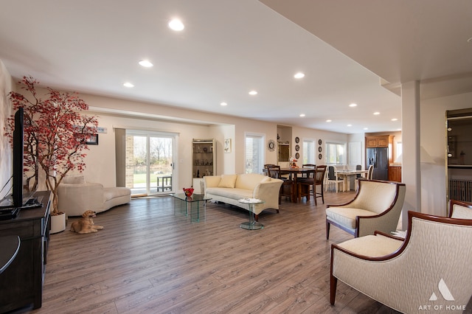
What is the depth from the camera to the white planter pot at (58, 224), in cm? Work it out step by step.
Edge pixels: (57, 213), (57, 233)
Real size across the view: about 33.1 cm
Size in pixels = 233 - 213 = 20 px
Focal length: about 220 px
Distance from the camera = focal length * real size / size in pixels = 220 * 33.1 / 20 = 364.1 cm
